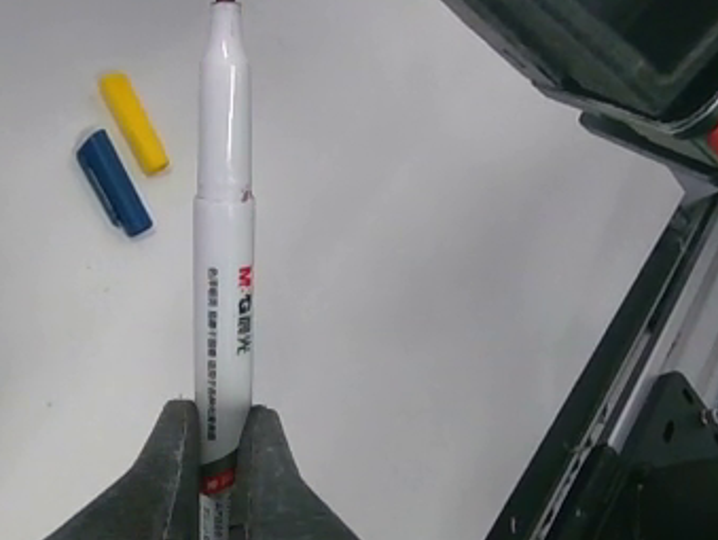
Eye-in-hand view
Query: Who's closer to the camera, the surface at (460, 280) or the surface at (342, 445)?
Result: the surface at (342, 445)
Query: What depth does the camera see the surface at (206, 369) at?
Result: 13 cm
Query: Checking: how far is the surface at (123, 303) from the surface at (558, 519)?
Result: 25 cm
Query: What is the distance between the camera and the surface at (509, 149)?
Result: 49 cm
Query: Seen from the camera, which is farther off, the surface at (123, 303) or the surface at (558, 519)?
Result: the surface at (558, 519)
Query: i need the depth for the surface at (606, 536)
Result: 42 cm
